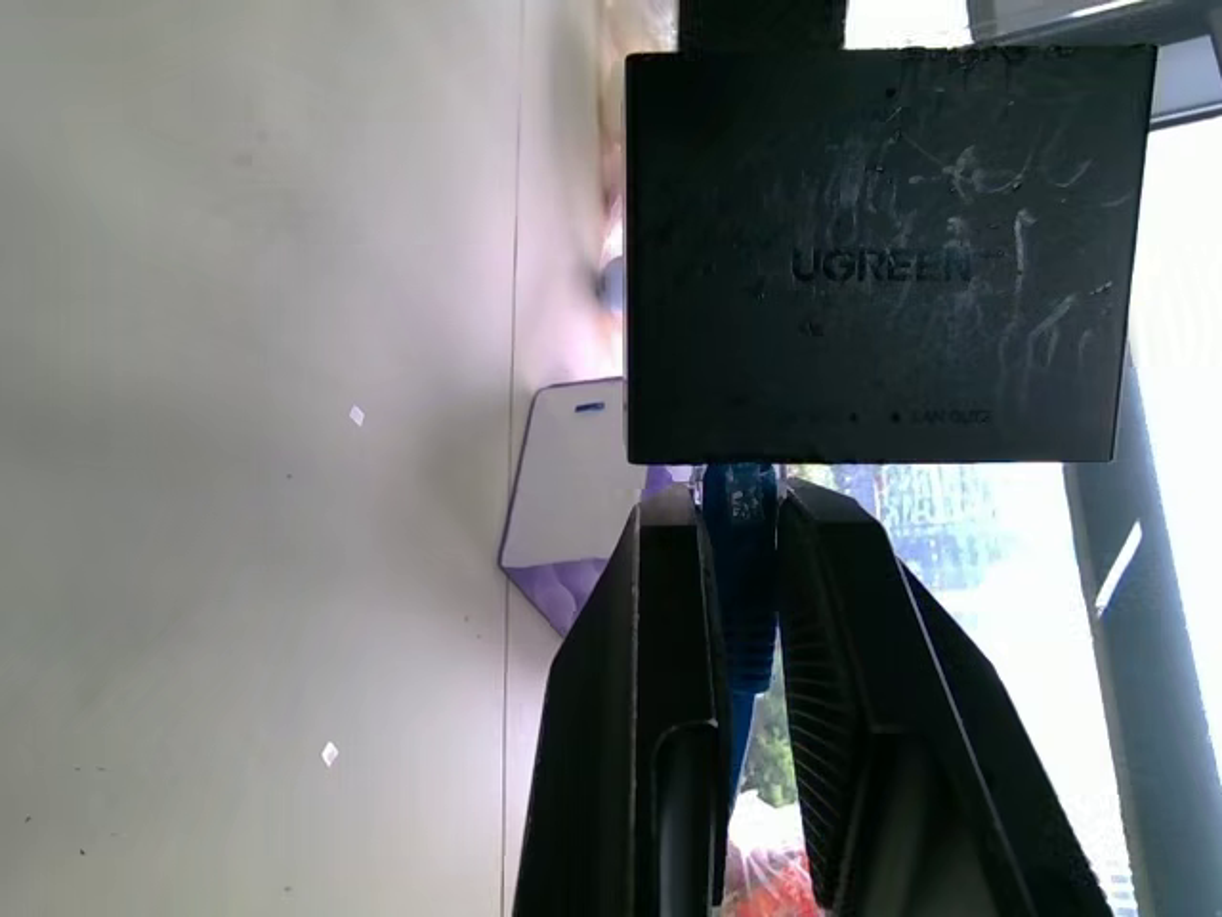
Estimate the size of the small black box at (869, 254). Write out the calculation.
True size ≈ 5.2 cm
Edges: (626, 256), (1132, 253)
Apparent size = √((1132 − 626)² + (256 − 253)²) = 506 px
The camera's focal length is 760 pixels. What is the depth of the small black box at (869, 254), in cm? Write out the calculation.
Distance = focal length × true size / apparent size = 760 × 5.2 / 506 = 7.8 cm
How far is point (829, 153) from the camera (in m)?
0.075
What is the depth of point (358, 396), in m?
0.224
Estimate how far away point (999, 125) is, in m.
0.074
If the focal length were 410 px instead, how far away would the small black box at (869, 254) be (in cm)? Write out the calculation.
Distance = focal length × true size / apparent size = 410 × 5.2 / 506 = 4.2 cm
